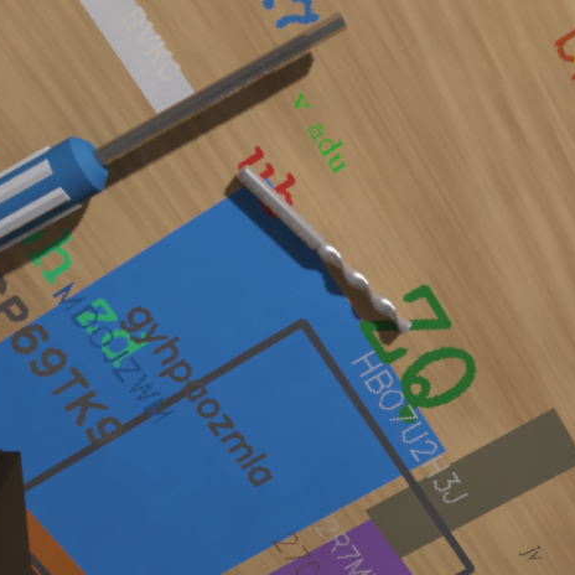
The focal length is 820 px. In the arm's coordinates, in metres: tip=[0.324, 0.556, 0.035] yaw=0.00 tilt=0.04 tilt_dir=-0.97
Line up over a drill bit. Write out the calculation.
Drill bit: at (316, 242)
Spot straight below the gripper: (271, 242)
Gap right in the image ≈ 0.013 m
Gap up in the image ≈ 0.002 m
Image right, in the arm's axes = (cos(yaw), sin(yaw)) = (cos(0.00), sin(0.00)) = (1.000, 0.000)
Image up, in the arm's axes = (-sin(yaw), cos(yaw)) = (0.000, 1.000)
Move = gap right · image right + gap up · image up = 0.013 · (1.000, 0.000) + 0.002 · (0.000, 1.000) = (0.013, 0.002) m
Goal = tip + move = (0.324, 0.556) + (0.013, 0.002) = (0.337, 0.558) m
Length of the move = √(0.013² + 0.002²) = 0.013 m
Lined up before the move (within 0.02 m)? 0.013 < 0.02, so yes
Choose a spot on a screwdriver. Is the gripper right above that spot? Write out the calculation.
Screwdriver: at (30, 195)
Spot straight below the gripper: (271, 242)
Gap right in the image ≈ -0.061 m
Gap up in the image ≈ 0.018 m
Image right, in the arm's axes = (cos(yaw), sin(yaw)) = (cos(0.00), sin(0.00)) = (1.000, 0.000)
Image up, in the arm's axes = (-sin(yaw), cos(yaw)) = (0.000, 1.000)
Move = gap right · image right + gap up · image up = -0.061 · (1.000, 0.000) + 0.018 · (0.000, 1.000) = (-0.061, 0.018) m
Goal = tip + move = (0.324, 0.556) + (-0.061, 0.018) = (0.263, 0.574) m
Length of the move = √((-0.061)² + 0.018²) = 0.064 m
Lined up (within 0.02 m)? 0.064 ≥ 0.02, so no
